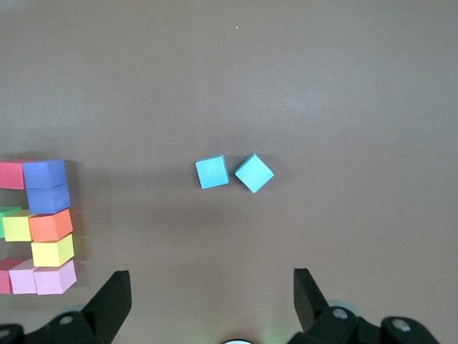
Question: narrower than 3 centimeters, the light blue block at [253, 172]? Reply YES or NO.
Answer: NO

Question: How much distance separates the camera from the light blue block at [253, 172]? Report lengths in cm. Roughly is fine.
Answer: 60

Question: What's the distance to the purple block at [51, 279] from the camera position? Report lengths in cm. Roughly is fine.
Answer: 66

